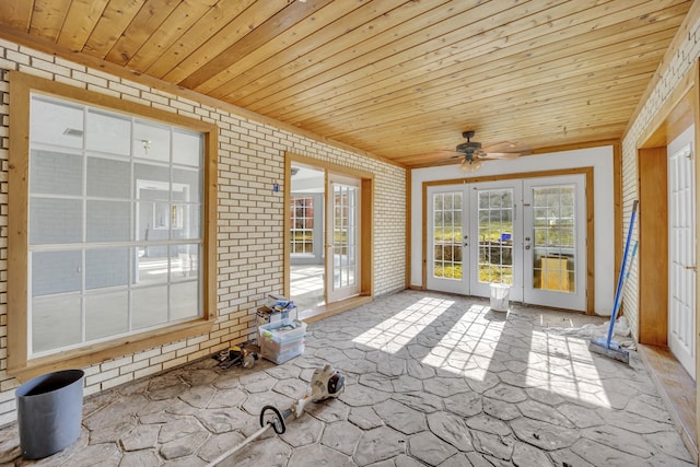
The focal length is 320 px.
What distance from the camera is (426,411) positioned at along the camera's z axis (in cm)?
231

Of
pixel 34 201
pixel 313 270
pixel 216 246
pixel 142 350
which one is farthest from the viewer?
pixel 313 270

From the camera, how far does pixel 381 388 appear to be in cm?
262

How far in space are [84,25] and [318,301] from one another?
171 inches

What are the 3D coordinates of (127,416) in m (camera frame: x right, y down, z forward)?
(-1.57, 1.29, 2.25)

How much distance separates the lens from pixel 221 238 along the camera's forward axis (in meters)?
3.31

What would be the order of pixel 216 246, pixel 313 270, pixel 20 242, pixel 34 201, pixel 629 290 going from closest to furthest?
pixel 20 242 < pixel 216 246 < pixel 629 290 < pixel 34 201 < pixel 313 270

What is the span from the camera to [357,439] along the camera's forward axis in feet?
6.64

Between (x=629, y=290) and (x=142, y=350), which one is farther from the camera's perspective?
(x=629, y=290)

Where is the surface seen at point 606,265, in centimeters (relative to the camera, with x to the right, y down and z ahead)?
(375, 46, 464)

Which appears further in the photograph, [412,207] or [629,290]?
[412,207]

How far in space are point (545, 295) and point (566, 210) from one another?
1.38 m

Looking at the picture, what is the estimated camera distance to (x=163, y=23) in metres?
2.07

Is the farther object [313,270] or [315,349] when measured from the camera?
[313,270]

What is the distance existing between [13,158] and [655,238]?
17.9 feet

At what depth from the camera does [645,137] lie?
9.89ft

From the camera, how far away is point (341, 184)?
5148 millimetres

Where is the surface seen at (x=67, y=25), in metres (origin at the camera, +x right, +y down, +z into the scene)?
(-1.85, -1.36, 2.08)

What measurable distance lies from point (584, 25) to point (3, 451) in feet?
14.7

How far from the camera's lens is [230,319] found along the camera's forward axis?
134 inches

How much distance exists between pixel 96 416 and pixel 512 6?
3.84m

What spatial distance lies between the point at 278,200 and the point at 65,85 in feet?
6.87

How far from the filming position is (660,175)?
125 inches
